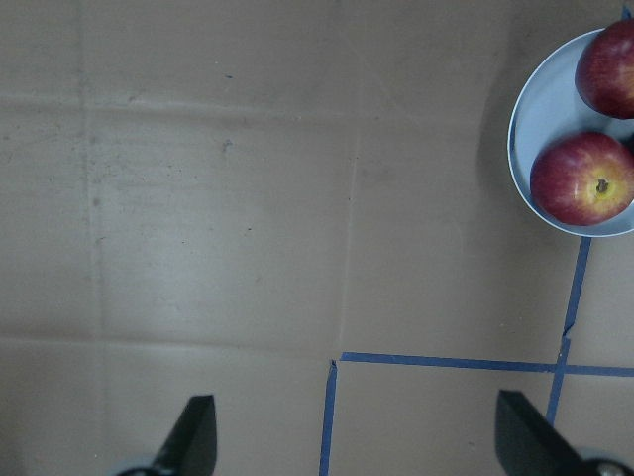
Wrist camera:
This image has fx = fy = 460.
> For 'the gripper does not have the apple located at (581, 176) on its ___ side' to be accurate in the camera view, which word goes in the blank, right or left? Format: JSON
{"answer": "left"}
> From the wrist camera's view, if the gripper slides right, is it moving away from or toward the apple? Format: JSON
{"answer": "toward"}
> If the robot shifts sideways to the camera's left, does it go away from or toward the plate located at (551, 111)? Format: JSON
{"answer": "away from"}
